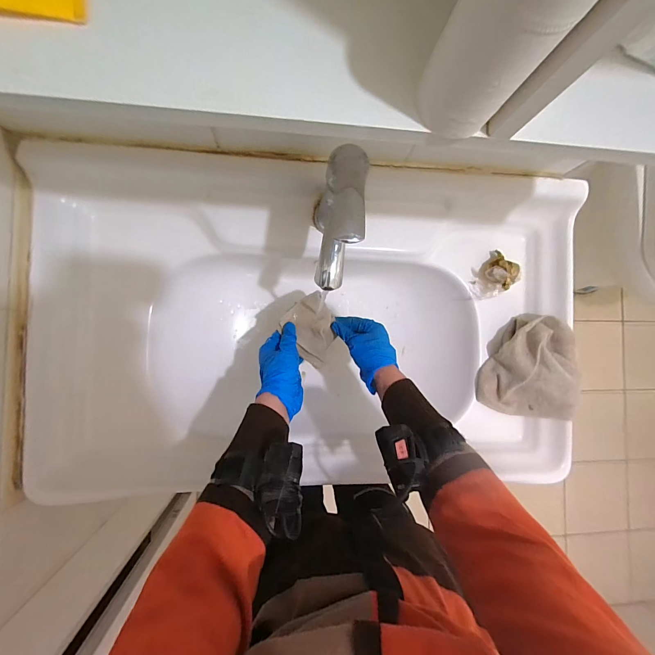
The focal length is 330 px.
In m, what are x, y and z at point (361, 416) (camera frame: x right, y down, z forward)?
(0.063, 0.164, 0.602)

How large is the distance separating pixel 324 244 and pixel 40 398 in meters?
0.438

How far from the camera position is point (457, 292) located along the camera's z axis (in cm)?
57.2

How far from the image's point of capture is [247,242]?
0.530 meters

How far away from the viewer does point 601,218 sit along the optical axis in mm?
1163

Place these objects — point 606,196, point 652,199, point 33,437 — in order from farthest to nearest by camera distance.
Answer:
point 606,196, point 652,199, point 33,437

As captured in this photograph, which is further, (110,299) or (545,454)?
(545,454)

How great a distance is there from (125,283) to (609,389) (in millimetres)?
2012

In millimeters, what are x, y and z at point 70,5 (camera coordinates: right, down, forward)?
(-145, -181, 184)

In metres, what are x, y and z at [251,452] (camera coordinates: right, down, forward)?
(-0.085, 0.141, 0.367)

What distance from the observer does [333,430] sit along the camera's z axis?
606 millimetres

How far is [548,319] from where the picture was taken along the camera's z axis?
530 mm

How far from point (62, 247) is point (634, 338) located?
6.642 feet

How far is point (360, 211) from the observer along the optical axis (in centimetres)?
31.8

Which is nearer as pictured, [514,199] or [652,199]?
[514,199]

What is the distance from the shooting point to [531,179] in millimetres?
494

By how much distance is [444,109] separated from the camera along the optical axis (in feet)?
0.633

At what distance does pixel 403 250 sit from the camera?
1.813 feet

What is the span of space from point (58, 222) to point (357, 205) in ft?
1.444

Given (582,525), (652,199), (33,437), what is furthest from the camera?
(582,525)

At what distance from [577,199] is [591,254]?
97.5 centimetres

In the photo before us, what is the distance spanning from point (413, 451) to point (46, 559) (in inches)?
22.63

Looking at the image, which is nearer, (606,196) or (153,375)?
(153,375)
